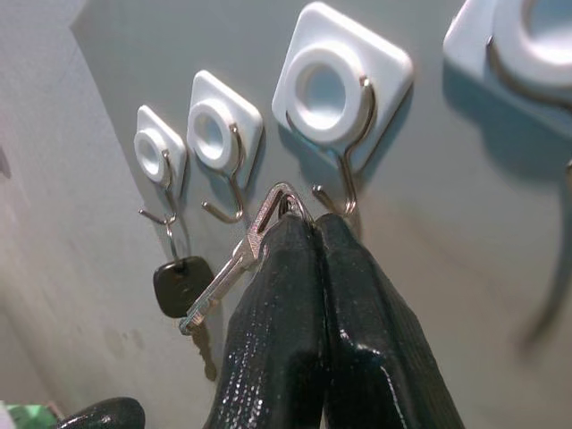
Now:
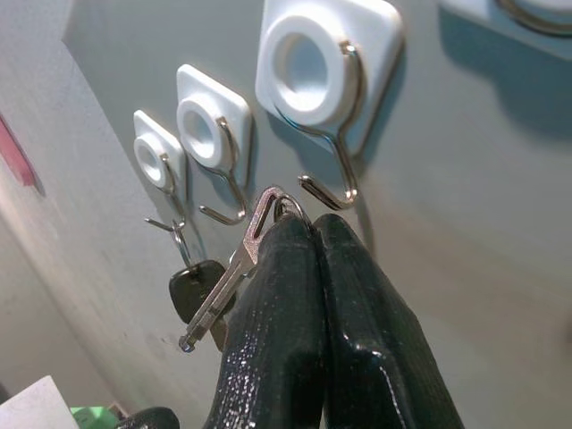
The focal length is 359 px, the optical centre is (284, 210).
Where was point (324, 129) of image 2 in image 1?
[334, 147]
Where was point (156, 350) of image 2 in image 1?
[114, 347]
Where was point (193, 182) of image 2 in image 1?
[190, 181]
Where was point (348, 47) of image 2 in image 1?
[364, 82]
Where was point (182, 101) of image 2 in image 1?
[197, 104]
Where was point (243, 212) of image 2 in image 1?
[241, 212]
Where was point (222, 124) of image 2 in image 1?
[234, 130]
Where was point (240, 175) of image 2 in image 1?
[242, 178]
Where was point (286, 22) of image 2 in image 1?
[313, 52]
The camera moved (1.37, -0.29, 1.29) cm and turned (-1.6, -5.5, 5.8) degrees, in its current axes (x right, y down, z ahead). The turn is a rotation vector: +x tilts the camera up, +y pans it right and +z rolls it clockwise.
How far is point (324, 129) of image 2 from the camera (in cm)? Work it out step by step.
Same point in image 1: (334, 147)
Lens distortion: small
With the camera's turn undone = (334, 147) rotated by (1.6, 5.5, -5.8) degrees = (363, 129)
Disparity in x = 363 - 324 = 39 px
Pixels from centre = 363 - 284 = 79 px
Depth = (focal length · move right - pixels from centre · move ahead) / disparity = (359 · 1.37 - 79 · 1.29) / 39 = (491.83 - 101.91) / 39 = 389.92 / 39 = 10.0 cm
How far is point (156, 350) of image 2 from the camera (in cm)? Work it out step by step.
Same point in image 1: (114, 347)
Lens distortion: small
With the camera's turn undone = (114, 347) rotated by (1.6, 5.5, -5.8) degrees = (169, 345)
Disparity in x = 169 - 156 = 13 px
Pixels from centre = 169 - 284 = -115 px
Depth = (focal length · move right - pixels from centre · move ahead) / disparity = (359 · 1.37 - (-115) · 1.29) / 13 = (491.83 - (-148.35)) / 13 = 640.18 / 13 = 49.2 cm
